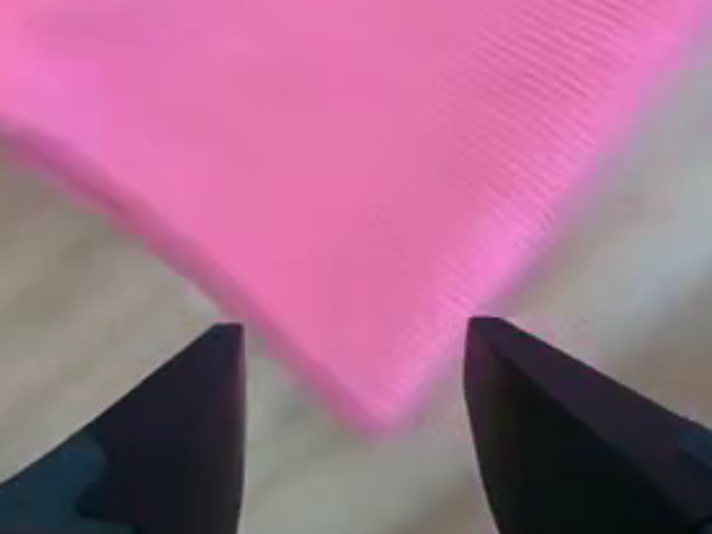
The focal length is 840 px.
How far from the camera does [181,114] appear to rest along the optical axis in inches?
7.13

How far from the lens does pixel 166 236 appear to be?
0.599ft

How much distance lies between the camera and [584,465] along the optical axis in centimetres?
7.6

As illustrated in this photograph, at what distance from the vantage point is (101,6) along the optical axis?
18.0cm

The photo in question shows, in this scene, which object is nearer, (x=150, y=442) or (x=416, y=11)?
(x=150, y=442)

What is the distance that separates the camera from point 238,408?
0.09 meters

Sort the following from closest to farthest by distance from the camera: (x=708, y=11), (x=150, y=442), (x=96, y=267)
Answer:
(x=150, y=442) → (x=708, y=11) → (x=96, y=267)

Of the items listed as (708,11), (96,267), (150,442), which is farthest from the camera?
(96,267)

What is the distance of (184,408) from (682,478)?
1.67 inches

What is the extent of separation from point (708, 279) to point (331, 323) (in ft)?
0.24

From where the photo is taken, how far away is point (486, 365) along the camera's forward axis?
0.328 ft

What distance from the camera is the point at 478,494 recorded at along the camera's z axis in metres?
0.17

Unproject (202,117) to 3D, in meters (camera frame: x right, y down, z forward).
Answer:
(-0.034, -0.033, 0.180)

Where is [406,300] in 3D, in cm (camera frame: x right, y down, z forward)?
(1.0, 0.7, 17.3)

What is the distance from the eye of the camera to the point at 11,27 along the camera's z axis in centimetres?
18.0

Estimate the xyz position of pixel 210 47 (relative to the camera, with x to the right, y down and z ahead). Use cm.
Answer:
(-3.2, -4.8, 17.9)

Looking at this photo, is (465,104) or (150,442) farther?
(465,104)

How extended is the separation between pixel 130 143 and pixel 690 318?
4.76 inches

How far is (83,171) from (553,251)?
104 mm

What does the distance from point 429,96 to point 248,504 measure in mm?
94

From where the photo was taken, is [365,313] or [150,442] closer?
[150,442]

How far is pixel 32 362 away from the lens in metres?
0.19

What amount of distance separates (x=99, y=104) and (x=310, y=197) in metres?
0.05
